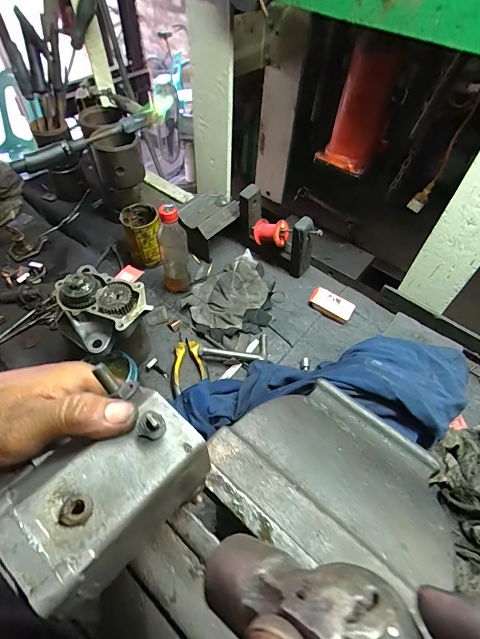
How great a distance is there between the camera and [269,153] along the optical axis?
4.054ft

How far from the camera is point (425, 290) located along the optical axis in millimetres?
778

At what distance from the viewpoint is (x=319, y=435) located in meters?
0.314

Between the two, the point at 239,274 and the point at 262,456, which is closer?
the point at 262,456

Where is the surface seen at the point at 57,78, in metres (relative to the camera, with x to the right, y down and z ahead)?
(-0.394, -0.520, 0.757)

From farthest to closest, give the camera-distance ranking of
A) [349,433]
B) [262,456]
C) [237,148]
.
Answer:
1. [237,148]
2. [349,433]
3. [262,456]

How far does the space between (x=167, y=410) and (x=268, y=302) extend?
503 mm

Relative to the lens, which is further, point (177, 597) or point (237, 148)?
point (237, 148)

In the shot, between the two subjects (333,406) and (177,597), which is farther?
(333,406)

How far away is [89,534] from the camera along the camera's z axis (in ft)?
0.568

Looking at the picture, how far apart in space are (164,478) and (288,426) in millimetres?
141

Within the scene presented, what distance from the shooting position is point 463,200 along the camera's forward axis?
2.022ft

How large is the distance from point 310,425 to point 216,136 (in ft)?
2.815

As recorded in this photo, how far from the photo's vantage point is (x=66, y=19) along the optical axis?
69.5 centimetres

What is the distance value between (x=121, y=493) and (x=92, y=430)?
37 mm

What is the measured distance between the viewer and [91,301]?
50.4 cm

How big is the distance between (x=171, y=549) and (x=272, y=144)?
123.9cm

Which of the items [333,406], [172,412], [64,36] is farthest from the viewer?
[64,36]

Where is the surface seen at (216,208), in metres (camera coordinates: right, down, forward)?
(-0.052, -0.243, 0.768)

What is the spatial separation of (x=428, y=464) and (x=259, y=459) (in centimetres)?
19.7

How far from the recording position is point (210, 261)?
792mm

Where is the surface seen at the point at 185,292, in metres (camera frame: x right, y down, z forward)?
(-0.113, -0.056, 0.728)

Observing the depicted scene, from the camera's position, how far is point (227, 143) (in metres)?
0.908
